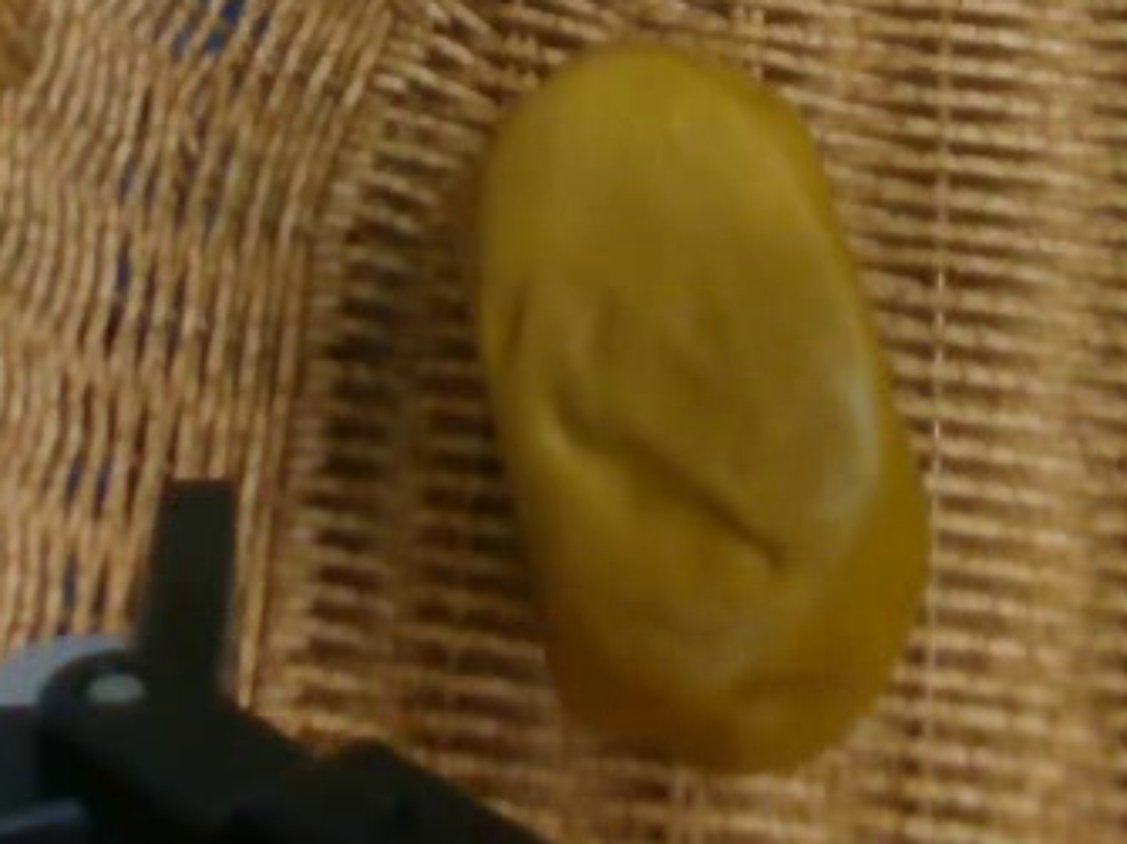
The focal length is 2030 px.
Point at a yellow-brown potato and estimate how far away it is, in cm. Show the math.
Pixel: (694, 398)
Edges: (614, 49), (782, 769)
Size in pixels = √((782 - 614)² + (769 - 49)²) = 739 px
Real size ≈ 8.8 cm
Depth = focal length · real size / size in pixels = 2030 · 8.8 / 739 = 24.2 cm
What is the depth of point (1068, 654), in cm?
27.1
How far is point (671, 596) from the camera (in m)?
0.232
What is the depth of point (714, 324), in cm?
23.5
